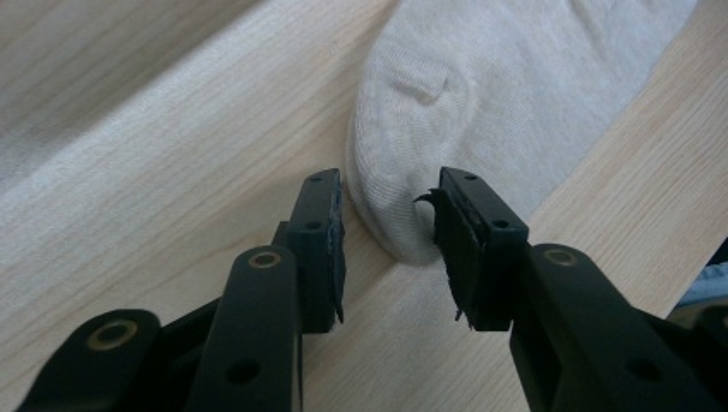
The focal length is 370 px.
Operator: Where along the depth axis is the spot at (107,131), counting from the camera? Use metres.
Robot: The depth is 0.096 m.
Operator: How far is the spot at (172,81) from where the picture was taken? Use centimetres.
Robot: Roughly 10.1 cm.
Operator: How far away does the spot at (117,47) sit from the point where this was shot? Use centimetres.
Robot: Around 9.8 cm.
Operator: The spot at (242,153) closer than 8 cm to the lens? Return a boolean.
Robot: false
